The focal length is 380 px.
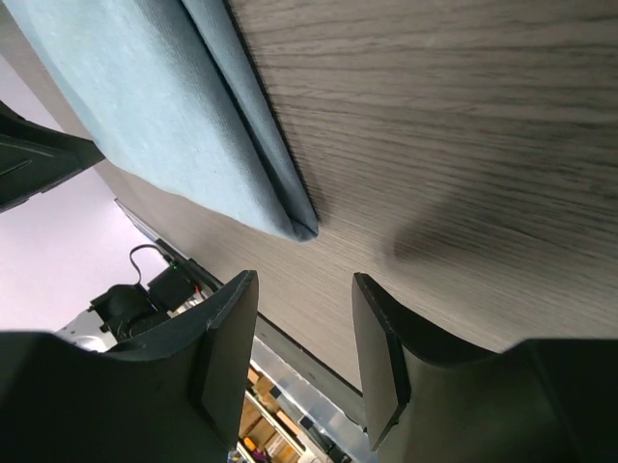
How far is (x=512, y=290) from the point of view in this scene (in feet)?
0.360

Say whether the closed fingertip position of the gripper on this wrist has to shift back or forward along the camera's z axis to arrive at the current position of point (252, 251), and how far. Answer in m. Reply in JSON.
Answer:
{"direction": "forward", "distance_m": 0.137}

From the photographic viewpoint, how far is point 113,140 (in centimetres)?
27.0

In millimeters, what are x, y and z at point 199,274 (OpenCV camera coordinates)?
(-164, 64, 560)

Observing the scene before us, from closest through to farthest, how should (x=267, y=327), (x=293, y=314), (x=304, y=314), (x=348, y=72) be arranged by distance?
1. (x=348, y=72)
2. (x=304, y=314)
3. (x=293, y=314)
4. (x=267, y=327)

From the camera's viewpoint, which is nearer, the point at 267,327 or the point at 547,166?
the point at 547,166

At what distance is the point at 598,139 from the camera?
0.221 feet

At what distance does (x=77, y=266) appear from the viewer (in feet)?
2.649

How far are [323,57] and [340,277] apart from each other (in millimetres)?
119

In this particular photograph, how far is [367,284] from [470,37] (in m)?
0.075

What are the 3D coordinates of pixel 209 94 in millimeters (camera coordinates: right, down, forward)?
(-36, -48, 132)

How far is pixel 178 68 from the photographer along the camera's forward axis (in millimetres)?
131

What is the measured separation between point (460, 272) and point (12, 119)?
1.261ft

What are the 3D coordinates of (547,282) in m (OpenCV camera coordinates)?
(0.062, 0.013, 0.098)

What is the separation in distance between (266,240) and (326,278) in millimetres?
52

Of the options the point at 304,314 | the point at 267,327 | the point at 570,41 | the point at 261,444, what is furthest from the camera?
the point at 261,444

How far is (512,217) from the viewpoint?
0.092m

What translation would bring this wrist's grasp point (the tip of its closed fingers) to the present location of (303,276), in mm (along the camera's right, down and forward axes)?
(-1, 11, 89)

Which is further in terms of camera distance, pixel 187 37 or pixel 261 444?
pixel 261 444

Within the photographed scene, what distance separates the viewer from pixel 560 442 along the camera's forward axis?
0.032 meters

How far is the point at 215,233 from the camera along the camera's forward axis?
33.6cm

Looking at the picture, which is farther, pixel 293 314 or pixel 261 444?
pixel 261 444

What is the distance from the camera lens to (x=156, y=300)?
22.70 inches

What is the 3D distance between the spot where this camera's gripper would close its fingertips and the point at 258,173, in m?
0.045

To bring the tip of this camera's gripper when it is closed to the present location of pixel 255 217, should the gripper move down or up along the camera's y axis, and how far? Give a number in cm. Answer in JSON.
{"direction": "up", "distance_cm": 2.4}

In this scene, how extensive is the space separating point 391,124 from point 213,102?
67mm
